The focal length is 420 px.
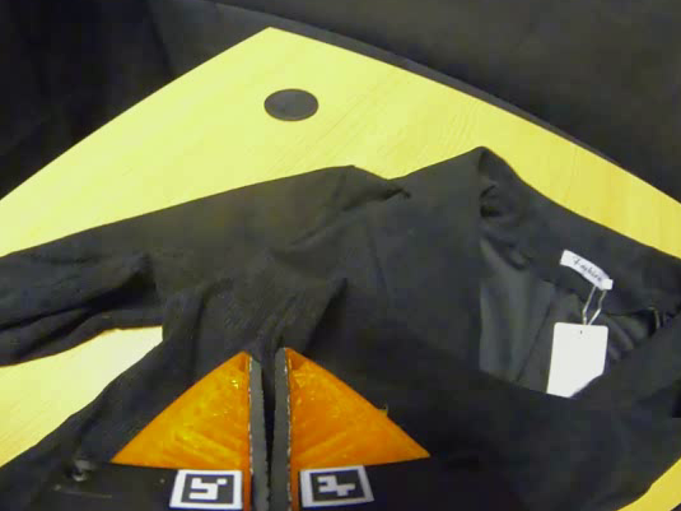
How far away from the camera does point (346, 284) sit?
26.2 centimetres

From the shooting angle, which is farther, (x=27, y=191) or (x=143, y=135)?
(x=143, y=135)

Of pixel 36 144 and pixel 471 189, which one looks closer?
pixel 471 189

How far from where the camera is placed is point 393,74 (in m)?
0.442

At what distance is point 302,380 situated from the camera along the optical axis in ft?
0.419

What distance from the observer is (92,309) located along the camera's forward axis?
9.33 inches

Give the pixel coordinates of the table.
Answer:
(213, 138)

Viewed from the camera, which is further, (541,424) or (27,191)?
(27,191)

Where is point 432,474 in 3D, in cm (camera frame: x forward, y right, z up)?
(7.5, 2.1, -5.1)

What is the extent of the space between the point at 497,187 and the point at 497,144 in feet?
0.287

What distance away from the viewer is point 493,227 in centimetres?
30.7

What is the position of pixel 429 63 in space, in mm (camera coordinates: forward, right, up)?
(484, 127, 274)

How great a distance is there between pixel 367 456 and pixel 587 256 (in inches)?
11.45

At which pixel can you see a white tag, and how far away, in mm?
(577, 358), 253 mm

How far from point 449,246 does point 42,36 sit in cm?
70.2

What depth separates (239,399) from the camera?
113 millimetres

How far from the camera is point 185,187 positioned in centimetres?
31.3

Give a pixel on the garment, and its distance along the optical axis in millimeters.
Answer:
(367, 278), 269 millimeters

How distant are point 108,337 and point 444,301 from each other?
0.710 ft

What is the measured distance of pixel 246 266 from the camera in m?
0.263
